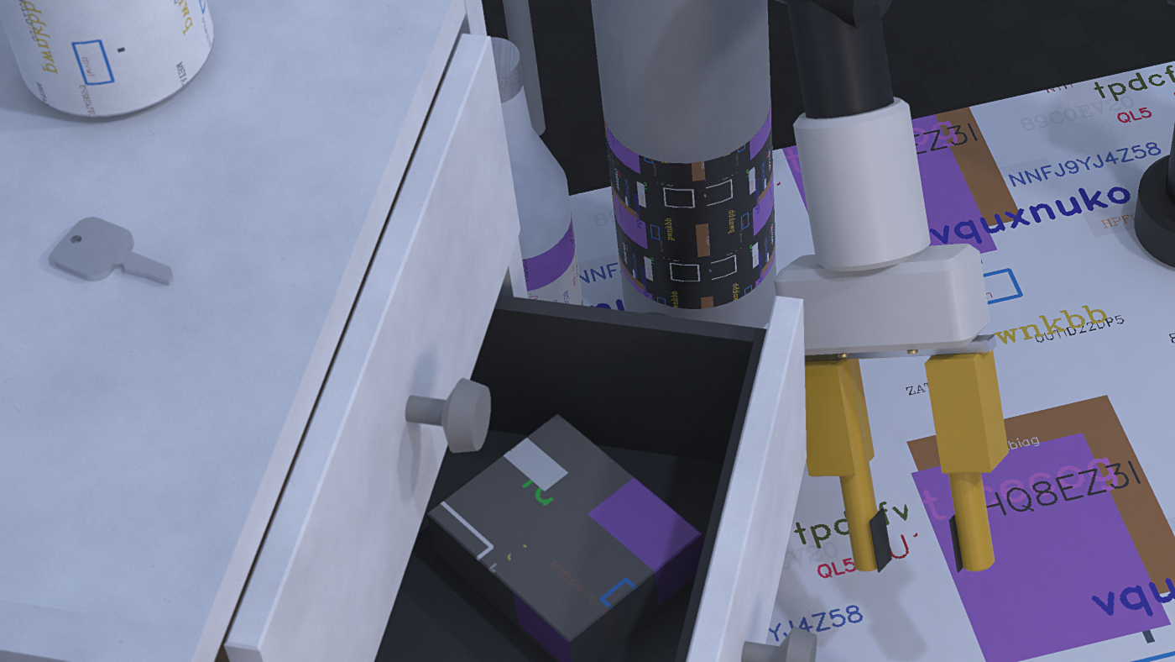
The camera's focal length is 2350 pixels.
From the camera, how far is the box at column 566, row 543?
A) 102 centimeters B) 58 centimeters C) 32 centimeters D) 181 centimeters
A) 102 centimeters
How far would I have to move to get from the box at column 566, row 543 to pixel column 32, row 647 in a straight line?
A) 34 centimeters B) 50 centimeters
A) 34 centimeters
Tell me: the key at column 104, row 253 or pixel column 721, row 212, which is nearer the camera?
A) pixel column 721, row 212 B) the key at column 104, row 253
B) the key at column 104, row 253
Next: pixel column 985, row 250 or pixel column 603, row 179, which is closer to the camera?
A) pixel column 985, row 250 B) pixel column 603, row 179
A) pixel column 985, row 250
